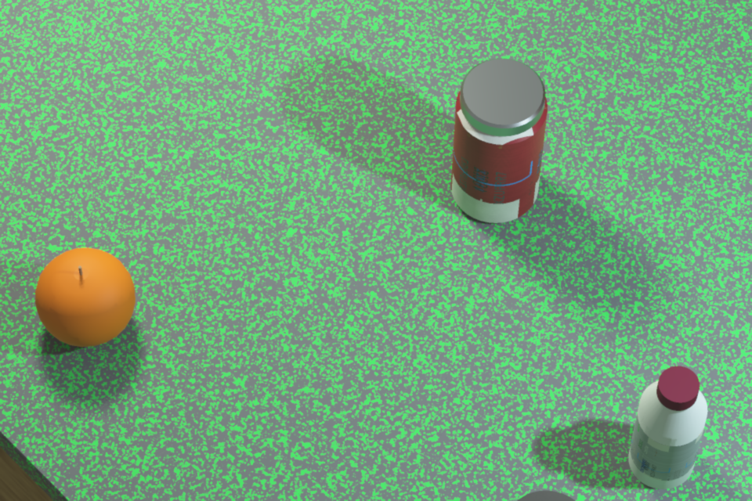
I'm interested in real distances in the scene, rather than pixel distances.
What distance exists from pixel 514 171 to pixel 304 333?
20.8cm

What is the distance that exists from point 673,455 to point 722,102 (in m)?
0.366

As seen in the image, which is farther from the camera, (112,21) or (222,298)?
(112,21)

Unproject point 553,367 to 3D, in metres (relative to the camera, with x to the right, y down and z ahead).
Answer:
(0.138, 0.091, 1.963)

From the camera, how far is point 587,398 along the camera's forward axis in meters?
1.949

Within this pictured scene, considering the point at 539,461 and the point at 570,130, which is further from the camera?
the point at 570,130

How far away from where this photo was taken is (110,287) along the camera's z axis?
6.306 feet

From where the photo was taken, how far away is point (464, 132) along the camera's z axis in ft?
6.359

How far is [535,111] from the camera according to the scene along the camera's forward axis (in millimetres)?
1918

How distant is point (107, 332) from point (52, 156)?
0.655 feet

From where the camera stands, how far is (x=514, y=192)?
198.9cm

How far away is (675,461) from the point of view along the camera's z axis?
6.134 feet

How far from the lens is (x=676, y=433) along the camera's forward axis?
1.834 m

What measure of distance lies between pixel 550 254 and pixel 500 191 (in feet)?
0.238

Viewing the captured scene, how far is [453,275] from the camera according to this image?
2.005 metres

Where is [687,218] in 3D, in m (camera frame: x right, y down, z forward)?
(0.251, -0.026, 2.034)
